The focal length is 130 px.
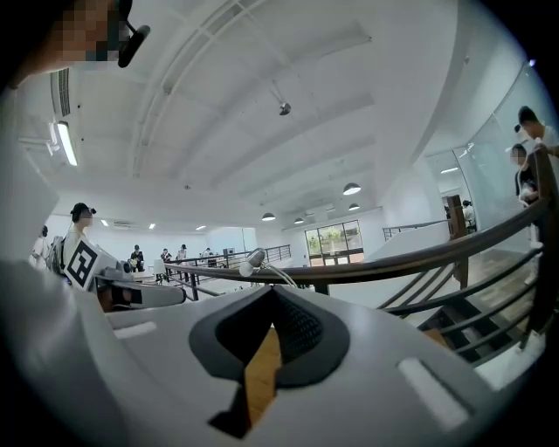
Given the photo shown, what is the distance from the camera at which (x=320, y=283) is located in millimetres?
532

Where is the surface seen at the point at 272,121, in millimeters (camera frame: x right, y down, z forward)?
(-134, -2141, 2445)

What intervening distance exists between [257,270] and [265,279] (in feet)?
0.277

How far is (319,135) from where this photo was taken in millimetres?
2902

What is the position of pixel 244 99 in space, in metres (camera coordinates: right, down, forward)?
(-0.606, -2.214, 1.866)

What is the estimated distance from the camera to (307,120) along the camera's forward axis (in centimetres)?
249.3

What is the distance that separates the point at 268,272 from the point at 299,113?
3056 mm

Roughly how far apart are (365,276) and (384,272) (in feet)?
0.244

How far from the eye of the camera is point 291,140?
3002 mm

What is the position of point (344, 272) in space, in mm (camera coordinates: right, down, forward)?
(264, 205, 477)

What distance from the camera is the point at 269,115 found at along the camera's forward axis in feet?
7.488

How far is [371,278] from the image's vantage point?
1.390 ft

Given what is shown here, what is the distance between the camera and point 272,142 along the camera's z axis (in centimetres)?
302.9

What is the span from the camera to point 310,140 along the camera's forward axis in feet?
10.071

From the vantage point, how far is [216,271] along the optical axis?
0.956m
